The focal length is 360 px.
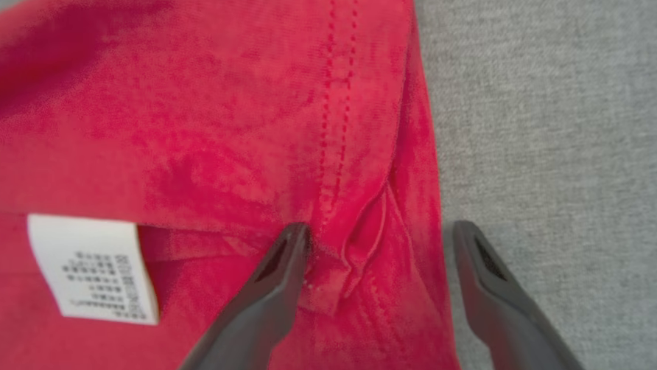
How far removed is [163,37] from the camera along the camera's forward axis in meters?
0.105

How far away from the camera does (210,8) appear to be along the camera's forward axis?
0.332 ft

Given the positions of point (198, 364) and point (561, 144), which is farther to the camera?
point (561, 144)

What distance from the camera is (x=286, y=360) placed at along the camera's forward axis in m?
0.101

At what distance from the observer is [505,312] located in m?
0.070

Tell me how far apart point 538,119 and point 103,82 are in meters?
0.121

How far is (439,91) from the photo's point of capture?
9.7 centimetres

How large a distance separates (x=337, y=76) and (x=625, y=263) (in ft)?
0.300

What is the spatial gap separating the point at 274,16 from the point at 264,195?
4.7 centimetres

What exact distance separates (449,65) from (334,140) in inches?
1.48

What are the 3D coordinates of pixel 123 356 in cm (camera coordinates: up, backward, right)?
(-5.0, -10.8, -6.0)

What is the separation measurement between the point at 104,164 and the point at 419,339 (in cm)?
9.9

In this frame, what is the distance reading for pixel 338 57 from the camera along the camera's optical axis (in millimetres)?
95

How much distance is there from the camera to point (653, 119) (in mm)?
88

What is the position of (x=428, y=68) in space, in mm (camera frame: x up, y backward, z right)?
(32, -98, 27)

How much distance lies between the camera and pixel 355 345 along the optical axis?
97 millimetres

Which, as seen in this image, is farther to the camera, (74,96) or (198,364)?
(74,96)

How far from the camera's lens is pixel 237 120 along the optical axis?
10.4 cm

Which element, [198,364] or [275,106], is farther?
[275,106]

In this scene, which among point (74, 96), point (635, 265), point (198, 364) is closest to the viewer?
point (198, 364)

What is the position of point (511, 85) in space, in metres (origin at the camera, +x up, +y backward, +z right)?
(0.027, -0.095, 0.049)

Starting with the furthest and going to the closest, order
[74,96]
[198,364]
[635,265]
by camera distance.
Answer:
[74,96], [635,265], [198,364]
